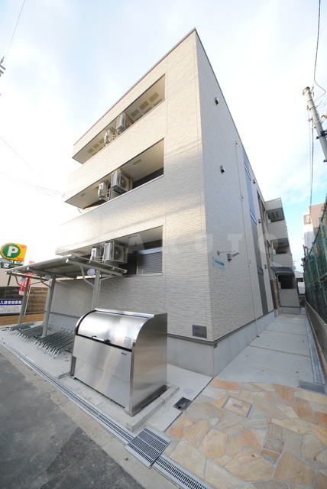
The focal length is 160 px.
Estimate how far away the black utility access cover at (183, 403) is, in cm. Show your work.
Endpoints: (187, 398), (178, 409)
True span: about 18.9 cm
Span in pixels = sqrt((187 - 178)^2 + (409 - 398)^2) = 14 px
Depth = focal length * true span / span in pixels = 160 * 18.9 / 14 = 216.0 cm
